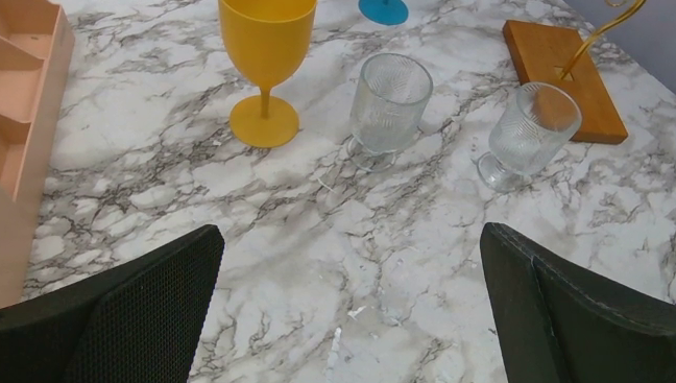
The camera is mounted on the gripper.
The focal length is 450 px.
- which of the surface at (441, 115) and the surface at (370, 306) does the camera see from farther away
- The surface at (441, 115)
- which of the surface at (610, 12) and the surface at (321, 18) does the camera see from farther away
- The surface at (610, 12)
- Checking: how far is the surface at (321, 18) from the surface at (610, 12)? (in metres)
- 0.502 metres
- Give me the depth of the surface at (602, 133). (in metres)
- 0.550 metres
- Depth of the surface at (140, 43) from the viewer? (in metres)
- 0.538 metres
